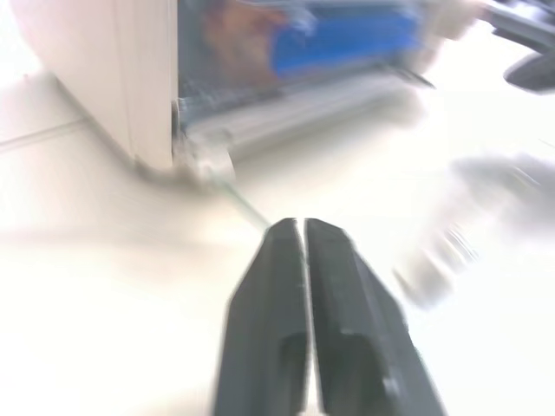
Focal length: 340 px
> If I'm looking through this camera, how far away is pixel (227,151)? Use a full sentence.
In camera coordinates, pixel (227,151) has a depth of 0.188 m.
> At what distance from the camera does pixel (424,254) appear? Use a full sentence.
The camera depth at pixel (424,254) is 0.179 m.
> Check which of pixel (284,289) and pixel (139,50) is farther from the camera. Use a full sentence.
Out of pixel (284,289) and pixel (139,50), the one further from the camera is pixel (139,50).
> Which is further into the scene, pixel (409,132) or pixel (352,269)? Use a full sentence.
Between pixel (409,132) and pixel (352,269), the one lying at greater depth is pixel (409,132).
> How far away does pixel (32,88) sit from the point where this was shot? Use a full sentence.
The distance between the lens and pixel (32,88) is 0.241 m.
